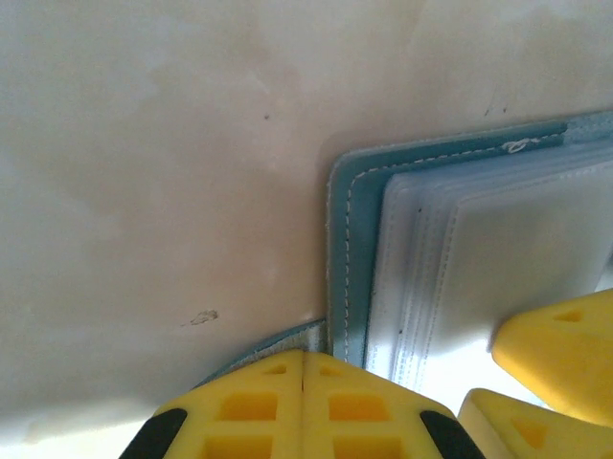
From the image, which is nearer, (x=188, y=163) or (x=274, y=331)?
(x=188, y=163)

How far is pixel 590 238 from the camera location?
9.2 centimetres

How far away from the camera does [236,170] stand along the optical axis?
0.066 meters

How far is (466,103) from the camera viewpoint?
7.5 cm

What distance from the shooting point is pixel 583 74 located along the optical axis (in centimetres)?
8.2

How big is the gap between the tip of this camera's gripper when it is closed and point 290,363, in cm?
1.2

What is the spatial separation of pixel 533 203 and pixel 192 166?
69 millimetres

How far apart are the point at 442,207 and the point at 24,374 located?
0.085m

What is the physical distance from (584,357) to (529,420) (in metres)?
0.027

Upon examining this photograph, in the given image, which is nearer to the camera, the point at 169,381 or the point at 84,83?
the point at 84,83

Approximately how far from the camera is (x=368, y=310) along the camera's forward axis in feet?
0.284

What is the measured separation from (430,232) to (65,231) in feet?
0.215

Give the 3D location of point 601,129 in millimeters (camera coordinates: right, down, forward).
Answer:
(73, -25, 90)

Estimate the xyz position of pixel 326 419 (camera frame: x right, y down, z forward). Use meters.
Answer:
(0.004, 0.031, 0.062)

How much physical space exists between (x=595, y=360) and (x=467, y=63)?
68mm

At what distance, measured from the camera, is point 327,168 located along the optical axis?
0.072m

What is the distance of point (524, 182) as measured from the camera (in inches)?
2.98

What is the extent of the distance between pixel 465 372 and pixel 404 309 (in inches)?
1.43

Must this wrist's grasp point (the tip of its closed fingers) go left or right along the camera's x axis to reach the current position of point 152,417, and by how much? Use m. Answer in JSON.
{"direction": "left", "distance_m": 0.025}

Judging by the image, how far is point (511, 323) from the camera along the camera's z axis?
0.309 feet

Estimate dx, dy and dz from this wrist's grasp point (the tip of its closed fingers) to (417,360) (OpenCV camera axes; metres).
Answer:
(0.029, -0.002, 0.001)

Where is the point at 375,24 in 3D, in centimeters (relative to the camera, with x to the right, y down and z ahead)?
(1.3, -3.4, 6.2)

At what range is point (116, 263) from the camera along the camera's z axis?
0.217 feet

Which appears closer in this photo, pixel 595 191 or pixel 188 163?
pixel 188 163
